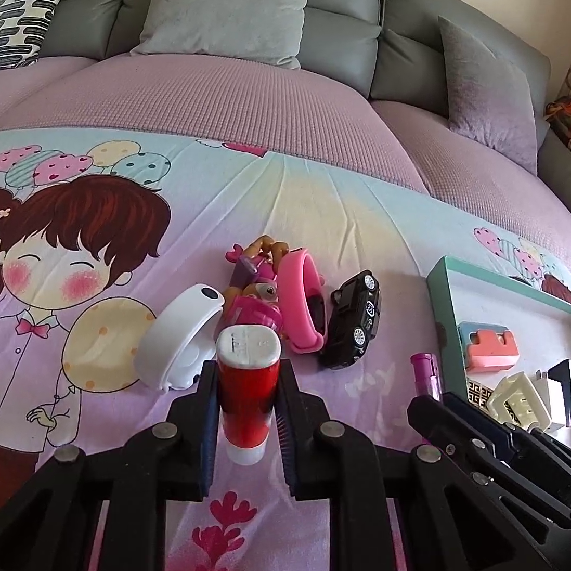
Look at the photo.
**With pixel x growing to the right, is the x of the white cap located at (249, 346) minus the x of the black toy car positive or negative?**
Negative

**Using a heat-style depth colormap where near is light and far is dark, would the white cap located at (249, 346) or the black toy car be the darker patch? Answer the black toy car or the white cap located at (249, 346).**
The black toy car

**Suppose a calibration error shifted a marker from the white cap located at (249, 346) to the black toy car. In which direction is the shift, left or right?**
Right

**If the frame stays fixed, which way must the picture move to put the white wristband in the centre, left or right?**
Right

